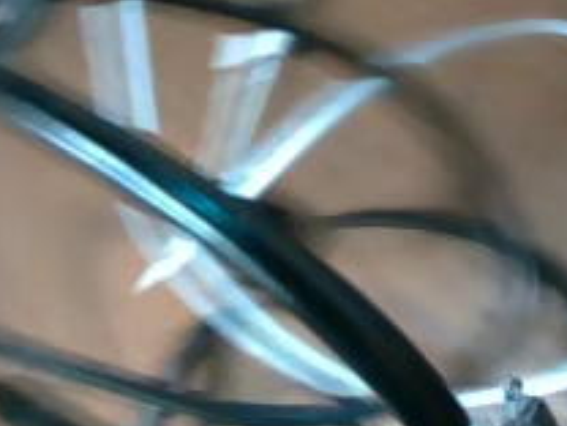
How far off is the point at <124, 230> from whoever took this picture? Round it. Use a full sentence. -> The distance between the lens and the point at <124, 230> is 30 cm.
the point at <230, 61> vs the point at <421, 88>, which is further away
Use a full sentence. -> As for the point at <230, 61> and the point at <421, 88>, the farther away is the point at <230, 61>.
The point at <391, 304> is how far from the camera? Round it. Use a full sentence. -> The depth of the point at <391, 304> is 23 cm.
the depth at the point at <363, 66>? Round it. Use a full sentence. -> The point at <363, 66> appears at a camera distance of 25 cm.
how far is it the point at <124, 230> to the point at <412, 247>
Round it. Use a full sentence. -> The actual distance between the point at <124, 230> and the point at <412, 247> is close to 11 cm.
